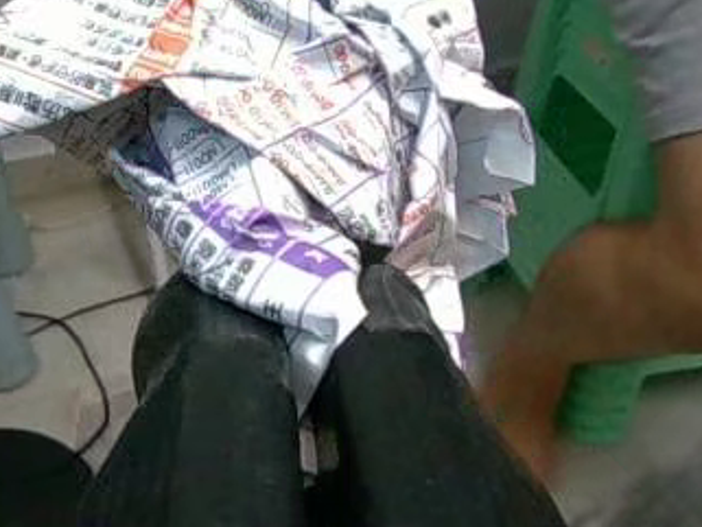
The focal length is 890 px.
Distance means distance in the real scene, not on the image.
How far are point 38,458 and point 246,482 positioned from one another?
38.66 inches

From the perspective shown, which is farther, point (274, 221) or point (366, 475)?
point (274, 221)

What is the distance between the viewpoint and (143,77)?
0.089 metres

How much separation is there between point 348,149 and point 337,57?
0.015 m

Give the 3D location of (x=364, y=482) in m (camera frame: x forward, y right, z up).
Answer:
(0.063, 0.001, -0.015)

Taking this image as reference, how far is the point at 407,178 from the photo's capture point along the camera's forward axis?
0.105m

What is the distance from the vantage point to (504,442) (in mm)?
71

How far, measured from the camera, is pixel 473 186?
0.129 metres

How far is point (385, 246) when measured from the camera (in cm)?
9.6

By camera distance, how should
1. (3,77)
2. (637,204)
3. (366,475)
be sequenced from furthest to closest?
(637,204)
(3,77)
(366,475)

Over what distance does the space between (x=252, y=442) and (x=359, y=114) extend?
0.161ft

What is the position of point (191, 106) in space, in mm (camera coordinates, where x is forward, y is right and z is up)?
(90, -16, 16)

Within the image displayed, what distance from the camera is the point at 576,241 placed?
767mm

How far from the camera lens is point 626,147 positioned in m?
0.859

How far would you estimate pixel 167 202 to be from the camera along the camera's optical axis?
88 millimetres

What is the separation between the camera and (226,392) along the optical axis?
0.065m

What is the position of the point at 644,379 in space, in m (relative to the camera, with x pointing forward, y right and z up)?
(1.069, 0.326, -0.130)

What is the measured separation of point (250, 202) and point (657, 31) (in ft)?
2.032

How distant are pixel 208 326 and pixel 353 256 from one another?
0.018 meters

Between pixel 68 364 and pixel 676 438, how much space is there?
0.704 m

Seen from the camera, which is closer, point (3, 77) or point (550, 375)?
point (3, 77)

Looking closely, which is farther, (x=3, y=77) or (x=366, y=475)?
(x=3, y=77)

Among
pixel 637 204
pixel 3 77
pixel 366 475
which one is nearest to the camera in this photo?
pixel 366 475
